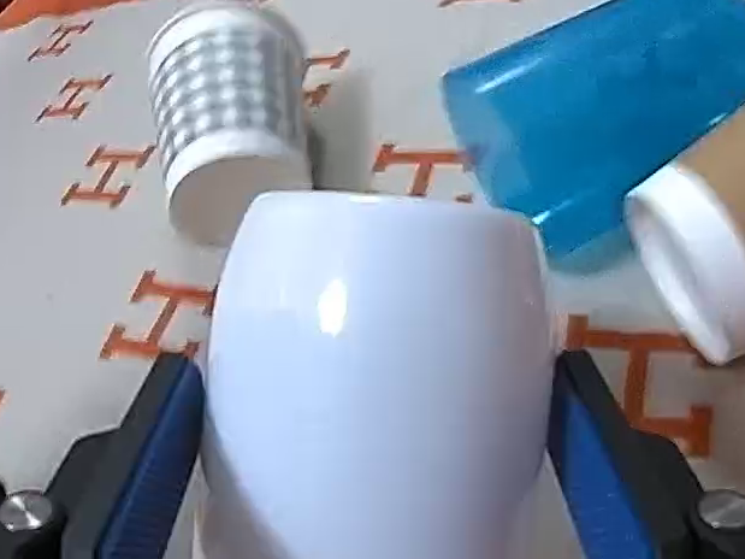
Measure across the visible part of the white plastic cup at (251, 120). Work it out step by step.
Physical span ≈ 5.6 cm
Endpoints: (156, 131), (303, 115)
Span in pixels = √((303 - 156)² + (131 - 115)²) = 148 px
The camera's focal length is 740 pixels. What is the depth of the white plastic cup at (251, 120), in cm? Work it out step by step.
Distance = focal length × physical span / span in pixels = 740 × 5.6 / 148 = 28.0 cm
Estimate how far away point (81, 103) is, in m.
0.433
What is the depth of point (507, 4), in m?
0.356
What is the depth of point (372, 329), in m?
0.094
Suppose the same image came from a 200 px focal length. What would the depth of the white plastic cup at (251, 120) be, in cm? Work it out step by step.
Distance = focal length × physical span / span in pixels = 200 × 5.6 / 148 = 7.6 cm
